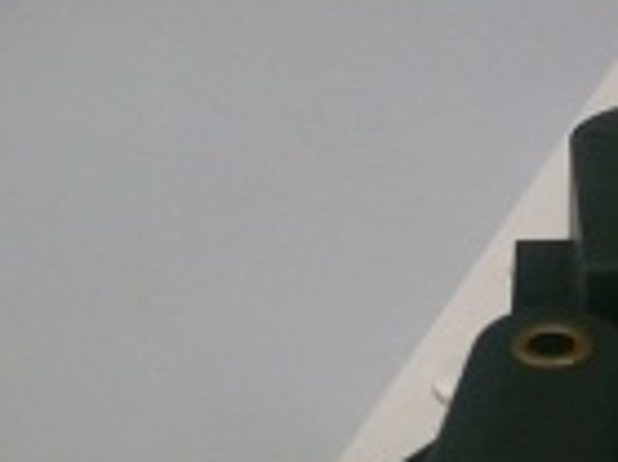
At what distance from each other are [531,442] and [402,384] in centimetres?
19.2

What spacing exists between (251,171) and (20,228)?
0.274 ft

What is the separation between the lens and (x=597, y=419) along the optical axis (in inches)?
2.48

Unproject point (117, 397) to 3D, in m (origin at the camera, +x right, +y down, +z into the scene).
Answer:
(-0.054, 0.048, 0.314)

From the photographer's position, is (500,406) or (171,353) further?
(171,353)

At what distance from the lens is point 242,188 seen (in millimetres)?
374

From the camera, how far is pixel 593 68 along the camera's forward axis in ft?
1.249

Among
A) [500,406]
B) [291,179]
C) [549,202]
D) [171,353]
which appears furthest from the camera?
[291,179]

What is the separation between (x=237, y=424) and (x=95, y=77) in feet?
0.700

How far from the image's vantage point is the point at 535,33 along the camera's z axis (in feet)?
1.338

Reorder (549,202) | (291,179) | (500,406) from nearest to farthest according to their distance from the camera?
(500,406), (549,202), (291,179)

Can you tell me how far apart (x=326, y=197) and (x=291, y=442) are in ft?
0.338

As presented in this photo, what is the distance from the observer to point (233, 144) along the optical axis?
39.7 cm

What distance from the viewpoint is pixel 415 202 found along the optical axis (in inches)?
13.67

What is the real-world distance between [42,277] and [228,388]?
3.65 inches

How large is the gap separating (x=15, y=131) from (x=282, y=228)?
142 millimetres

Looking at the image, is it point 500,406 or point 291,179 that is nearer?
point 500,406

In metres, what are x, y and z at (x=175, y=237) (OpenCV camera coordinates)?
(-0.044, 0.001, 0.363)

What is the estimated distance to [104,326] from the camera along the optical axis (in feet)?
1.112

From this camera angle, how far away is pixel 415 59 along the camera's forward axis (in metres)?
0.412

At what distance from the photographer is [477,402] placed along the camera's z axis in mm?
67

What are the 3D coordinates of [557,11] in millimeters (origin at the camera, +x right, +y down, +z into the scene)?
(111, -99, 418)
